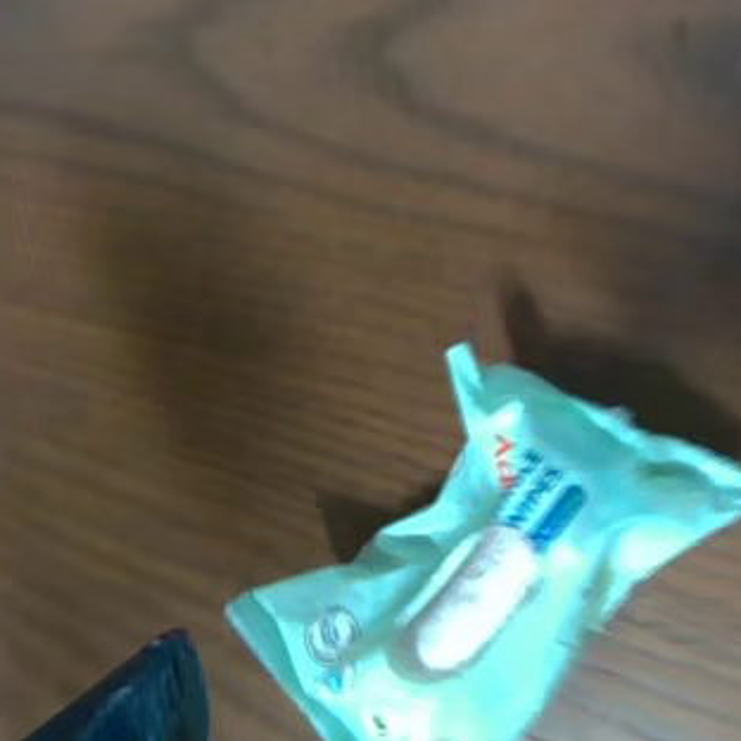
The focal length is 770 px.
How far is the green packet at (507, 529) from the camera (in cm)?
19.4
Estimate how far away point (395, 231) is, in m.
0.24
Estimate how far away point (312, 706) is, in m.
0.20
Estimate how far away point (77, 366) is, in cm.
28.0
